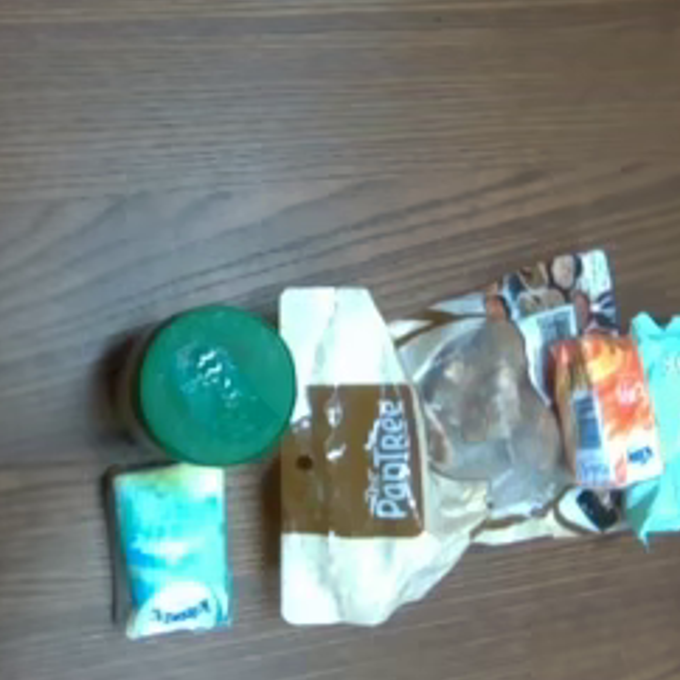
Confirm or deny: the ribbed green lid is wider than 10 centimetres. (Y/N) N.
